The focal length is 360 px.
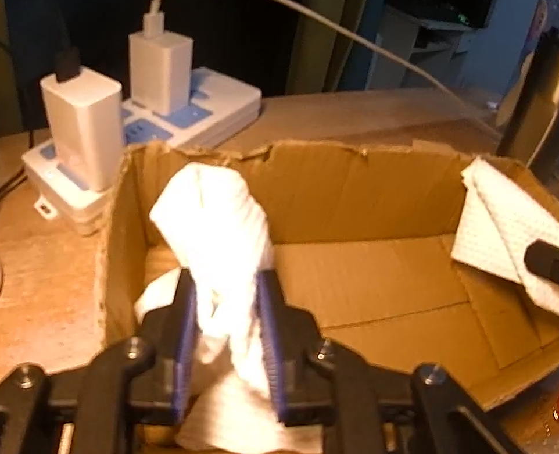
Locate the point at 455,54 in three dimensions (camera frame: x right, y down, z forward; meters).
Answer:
(0.828, -0.738, 1.326)

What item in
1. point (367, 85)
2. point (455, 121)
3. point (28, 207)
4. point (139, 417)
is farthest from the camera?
point (367, 85)

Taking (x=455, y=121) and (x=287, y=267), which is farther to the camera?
(x=455, y=121)

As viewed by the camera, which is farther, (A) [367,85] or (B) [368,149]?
(A) [367,85]

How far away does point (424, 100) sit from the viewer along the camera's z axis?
409mm

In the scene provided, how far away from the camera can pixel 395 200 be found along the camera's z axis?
204 millimetres

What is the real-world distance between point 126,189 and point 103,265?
0.043 m

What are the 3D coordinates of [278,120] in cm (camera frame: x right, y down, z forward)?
(0.1, -9.6, 31.3)

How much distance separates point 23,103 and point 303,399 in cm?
41.0

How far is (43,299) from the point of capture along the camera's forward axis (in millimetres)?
154

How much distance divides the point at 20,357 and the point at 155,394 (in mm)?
118

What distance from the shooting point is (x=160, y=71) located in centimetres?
21.3

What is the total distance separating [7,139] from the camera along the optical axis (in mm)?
224

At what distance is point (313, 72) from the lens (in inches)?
32.26

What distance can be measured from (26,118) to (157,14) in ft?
0.750

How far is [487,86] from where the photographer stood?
5.503ft

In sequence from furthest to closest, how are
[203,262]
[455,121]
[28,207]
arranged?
[455,121]
[28,207]
[203,262]

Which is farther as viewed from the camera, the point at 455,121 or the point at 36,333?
the point at 455,121

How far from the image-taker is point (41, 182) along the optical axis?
17.9cm

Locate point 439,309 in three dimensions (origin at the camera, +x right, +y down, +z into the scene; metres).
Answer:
(0.100, 0.052, 0.201)

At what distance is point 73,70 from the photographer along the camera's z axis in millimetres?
148

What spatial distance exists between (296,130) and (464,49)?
5.152ft

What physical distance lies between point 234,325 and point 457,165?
162 millimetres
